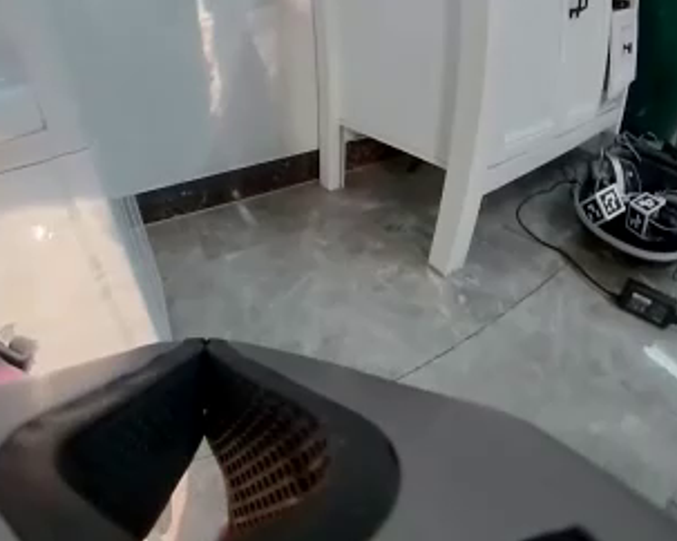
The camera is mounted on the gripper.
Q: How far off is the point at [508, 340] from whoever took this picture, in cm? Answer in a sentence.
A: The depth of the point at [508, 340] is 58.8 cm.
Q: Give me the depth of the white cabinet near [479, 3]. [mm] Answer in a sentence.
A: The depth of the white cabinet near [479, 3] is 383 mm.
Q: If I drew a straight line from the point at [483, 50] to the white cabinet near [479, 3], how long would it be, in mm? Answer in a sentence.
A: In the real scene, the point at [483, 50] and the white cabinet near [479, 3] are separated by 65 mm, point to point.
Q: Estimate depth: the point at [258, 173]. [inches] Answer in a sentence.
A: The distance between the lens and the point at [258, 173] is 32.5 in.
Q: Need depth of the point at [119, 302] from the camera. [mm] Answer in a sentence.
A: In camera coordinates, the point at [119, 302] has a depth of 286 mm.
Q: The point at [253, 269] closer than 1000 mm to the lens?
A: yes
